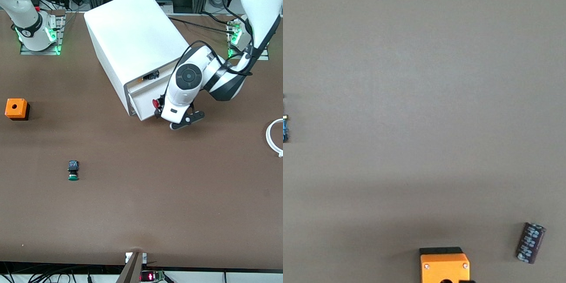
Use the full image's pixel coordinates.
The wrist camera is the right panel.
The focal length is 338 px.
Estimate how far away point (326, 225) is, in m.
0.575
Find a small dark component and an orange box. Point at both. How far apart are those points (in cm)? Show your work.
Small dark component: pixel (530, 242), depth ≈ 54.6 cm
Orange box: pixel (444, 281), depth ≈ 52.9 cm
Gap across the image ≈ 15.5 cm
Depth gap = 54.6 - 52.9 = 1.7 cm
Straight-line distance = sqrt(gap across the image^2 + depth gap^2) = sqrt(15.5^2 + 1.7^2) = 15.6 cm
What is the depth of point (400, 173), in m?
0.560
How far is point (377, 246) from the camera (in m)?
0.577
